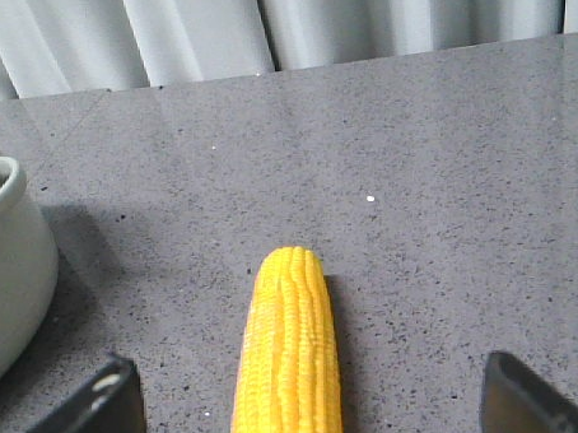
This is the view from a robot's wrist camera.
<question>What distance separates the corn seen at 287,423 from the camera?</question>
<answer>Approx. 26.9 cm</answer>
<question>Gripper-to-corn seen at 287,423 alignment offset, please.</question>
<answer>Left by 0.8 cm and down by 10.2 cm</answer>
